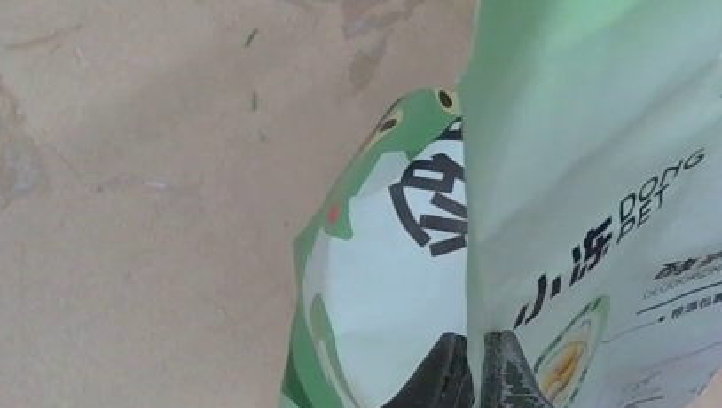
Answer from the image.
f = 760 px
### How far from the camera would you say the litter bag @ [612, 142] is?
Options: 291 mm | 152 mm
152 mm

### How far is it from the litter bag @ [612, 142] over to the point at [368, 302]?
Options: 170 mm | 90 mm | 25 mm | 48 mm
90 mm

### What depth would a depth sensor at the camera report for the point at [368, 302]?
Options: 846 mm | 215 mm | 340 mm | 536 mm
215 mm

